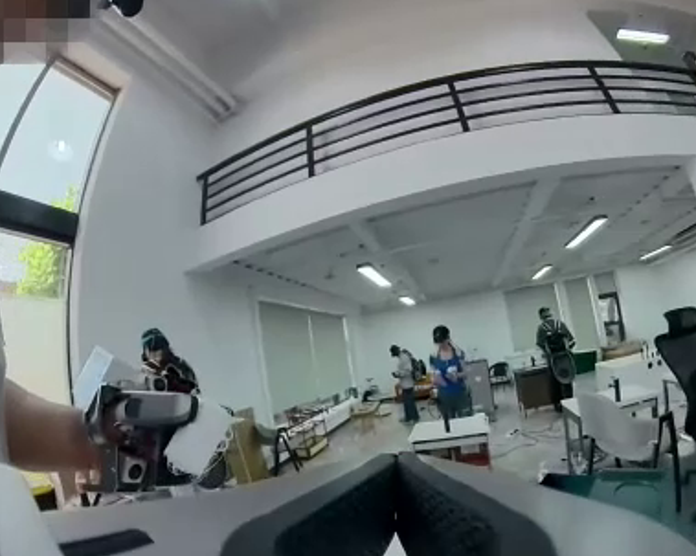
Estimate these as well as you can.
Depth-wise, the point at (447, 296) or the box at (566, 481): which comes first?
The box at (566, 481)
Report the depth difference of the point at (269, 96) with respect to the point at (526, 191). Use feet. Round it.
3 ft
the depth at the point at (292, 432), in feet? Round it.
12 ft
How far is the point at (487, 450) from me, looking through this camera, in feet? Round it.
5 ft
